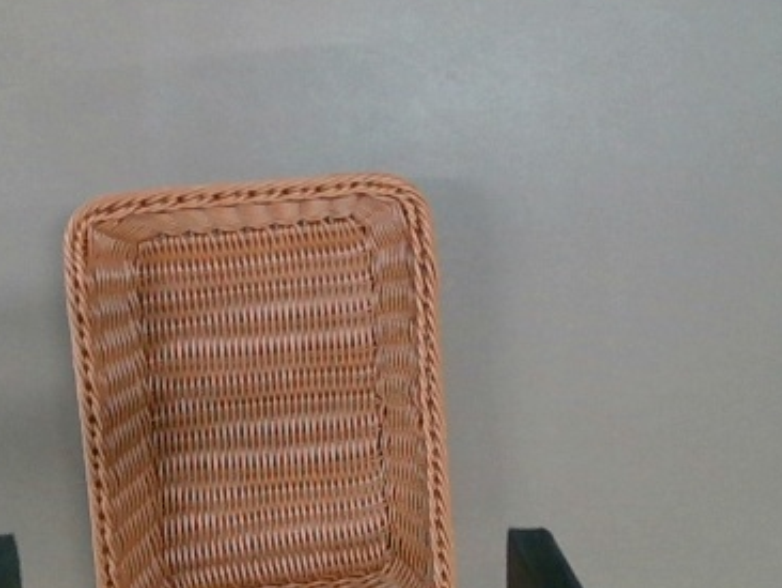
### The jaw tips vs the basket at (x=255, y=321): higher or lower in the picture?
lower

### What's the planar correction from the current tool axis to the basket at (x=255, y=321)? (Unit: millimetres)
32 to the left; 47 down

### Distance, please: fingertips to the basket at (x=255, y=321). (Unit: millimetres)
444

